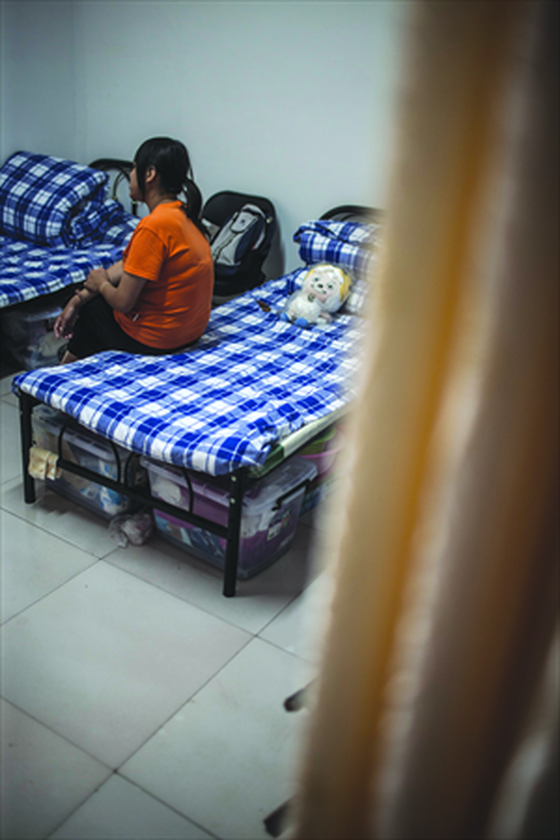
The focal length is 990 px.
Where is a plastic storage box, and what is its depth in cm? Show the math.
Position in the image: (215, 504)
Opposite edges: (155, 510), (297, 514)
Apparent size = √((297 − 155)² + (514 − 510)²) = 142 px
Real size ≈ 50.4 cm
Depth = focal length × real size ÷ apparent size = 990 × 50.4 ÷ 142 = 351.4 cm
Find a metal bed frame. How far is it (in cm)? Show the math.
Position in the image: (236, 476)
Opposite edges: (139, 503), (381, 211)
Apparent size = √((381 − 139)² + (503 − 211)²) = 379 px
Real size ≈ 128.9 cm
Depth = focal length × real size ÷ apparent size = 990 × 128.9 ÷ 379 = 336.7 cm
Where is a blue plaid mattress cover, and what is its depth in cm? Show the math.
Position in the image: (215, 385)
Opposite edges: (17, 392), (357, 359)
Apparent size = √((357 − 17)² + (392 − 359)²) = 342 px
Real size ≈ 127.0 cm
Depth = focal length × real size ÷ apparent size = 990 × 127.0 ÷ 342 = 367.6 cm
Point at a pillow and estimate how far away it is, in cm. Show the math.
Position in the image: (340, 245)
Opposite edges: (294, 238), (376, 252)
Apparent size = √((376 − 294)² + (252 − 238)²) = 83 px
Real size ≈ 40.2 cm
Depth = focal length × real size ÷ apparent size = 990 × 40.2 ÷ 83 = 479.5 cm
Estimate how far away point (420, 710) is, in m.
1.613
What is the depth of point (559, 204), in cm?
154.9
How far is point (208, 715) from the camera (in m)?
3.036
